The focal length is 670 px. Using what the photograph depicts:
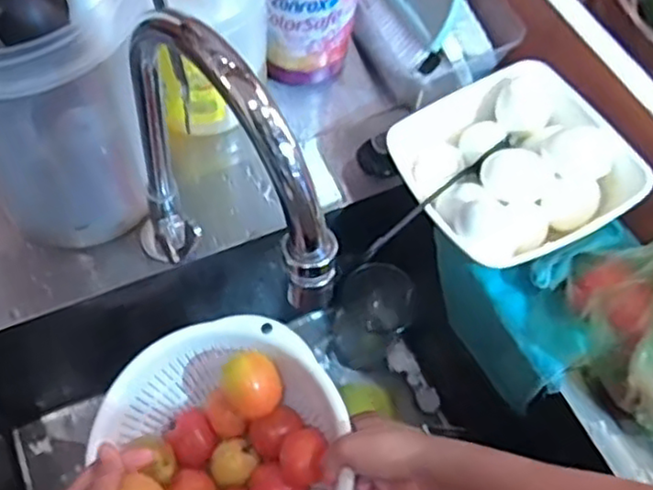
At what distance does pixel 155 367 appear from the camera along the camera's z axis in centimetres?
61.8

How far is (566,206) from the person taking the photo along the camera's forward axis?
552 mm

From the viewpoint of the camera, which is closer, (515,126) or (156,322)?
(515,126)

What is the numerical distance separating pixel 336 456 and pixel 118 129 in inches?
11.71

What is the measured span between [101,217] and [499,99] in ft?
1.103

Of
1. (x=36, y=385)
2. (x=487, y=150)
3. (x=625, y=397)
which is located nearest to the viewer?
(x=625, y=397)

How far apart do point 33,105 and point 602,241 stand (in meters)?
0.439

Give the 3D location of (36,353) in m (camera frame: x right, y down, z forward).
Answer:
(-0.334, 0.126, 0.738)

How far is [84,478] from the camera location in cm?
43.8

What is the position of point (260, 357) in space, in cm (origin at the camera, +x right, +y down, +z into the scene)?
(-5.9, 9.9, 59.0)

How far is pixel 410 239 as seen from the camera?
2.353 ft

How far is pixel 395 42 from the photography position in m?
0.631

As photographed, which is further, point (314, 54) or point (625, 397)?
point (314, 54)

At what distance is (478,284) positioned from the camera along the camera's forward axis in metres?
0.574

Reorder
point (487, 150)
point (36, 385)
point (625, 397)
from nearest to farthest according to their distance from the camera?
1. point (625, 397)
2. point (487, 150)
3. point (36, 385)

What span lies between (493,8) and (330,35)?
0.499 ft

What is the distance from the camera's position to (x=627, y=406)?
1.712ft

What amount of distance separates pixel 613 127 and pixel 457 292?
0.174 meters

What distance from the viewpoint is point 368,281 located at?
0.712m

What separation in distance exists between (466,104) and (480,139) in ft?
0.113

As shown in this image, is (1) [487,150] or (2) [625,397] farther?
(1) [487,150]

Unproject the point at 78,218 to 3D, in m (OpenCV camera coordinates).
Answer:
(-0.196, -0.021, 0.510)

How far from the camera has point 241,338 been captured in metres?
0.606
